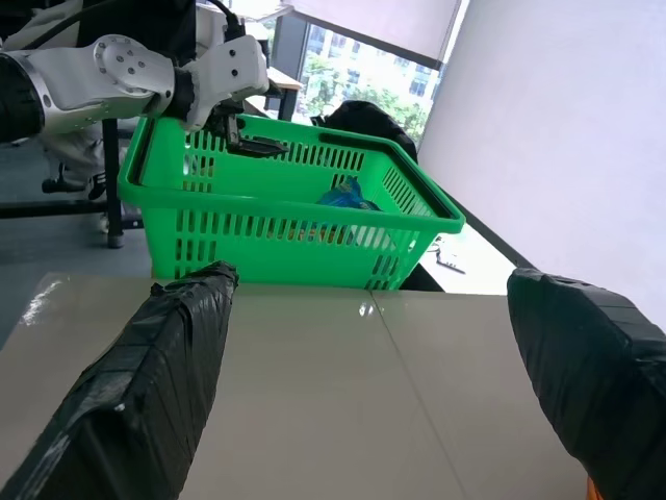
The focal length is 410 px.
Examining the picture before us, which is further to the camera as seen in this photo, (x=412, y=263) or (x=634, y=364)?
(x=412, y=263)

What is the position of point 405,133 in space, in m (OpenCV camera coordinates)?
(0.210, -0.323, 1.135)

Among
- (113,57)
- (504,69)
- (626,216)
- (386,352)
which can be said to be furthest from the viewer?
(504,69)

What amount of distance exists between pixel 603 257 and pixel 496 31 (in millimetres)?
600

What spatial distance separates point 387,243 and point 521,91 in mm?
638

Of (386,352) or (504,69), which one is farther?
(504,69)

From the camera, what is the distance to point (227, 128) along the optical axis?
1.487ft

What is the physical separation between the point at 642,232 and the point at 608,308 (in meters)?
0.751

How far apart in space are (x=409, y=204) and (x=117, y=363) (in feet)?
1.911

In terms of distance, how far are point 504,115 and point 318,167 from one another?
499mm

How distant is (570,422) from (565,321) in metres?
0.018

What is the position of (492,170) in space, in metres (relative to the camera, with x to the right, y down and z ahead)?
(0.375, -0.185, 0.940)

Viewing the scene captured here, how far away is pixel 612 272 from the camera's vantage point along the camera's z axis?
69.7cm

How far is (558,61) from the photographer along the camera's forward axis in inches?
33.17

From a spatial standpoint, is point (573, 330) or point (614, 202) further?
point (614, 202)

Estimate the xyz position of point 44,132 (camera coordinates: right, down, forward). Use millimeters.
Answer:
(-212, -88, 302)

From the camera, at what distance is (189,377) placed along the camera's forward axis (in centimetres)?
7.2

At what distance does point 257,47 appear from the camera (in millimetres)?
348

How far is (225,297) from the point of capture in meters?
0.093

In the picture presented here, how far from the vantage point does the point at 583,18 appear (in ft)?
2.658

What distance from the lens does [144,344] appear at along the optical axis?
64 millimetres

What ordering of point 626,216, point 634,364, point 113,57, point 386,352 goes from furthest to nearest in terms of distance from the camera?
1. point 626,216
2. point 386,352
3. point 113,57
4. point 634,364

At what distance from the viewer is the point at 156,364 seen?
6.1 cm
